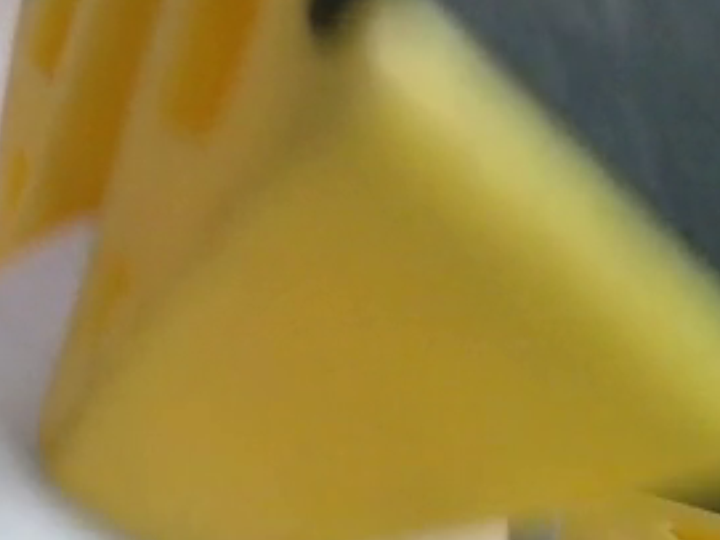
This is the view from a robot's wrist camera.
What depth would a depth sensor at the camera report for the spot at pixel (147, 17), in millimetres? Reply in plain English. Depth: 74 mm.
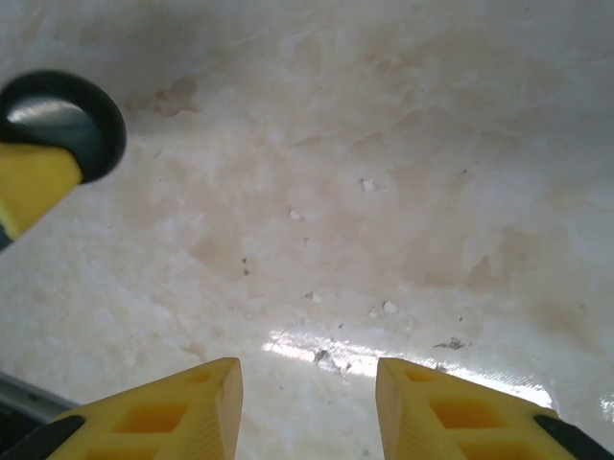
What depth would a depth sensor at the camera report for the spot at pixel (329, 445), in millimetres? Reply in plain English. Depth: 247 mm.
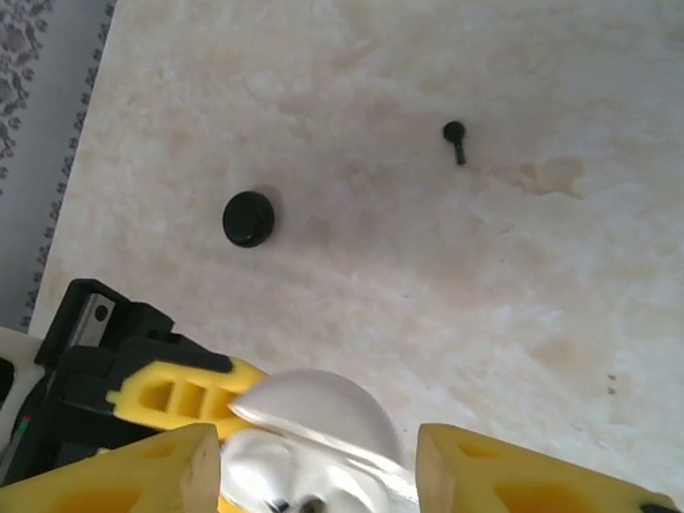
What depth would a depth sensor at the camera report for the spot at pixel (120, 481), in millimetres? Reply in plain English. Depth: 70 mm.
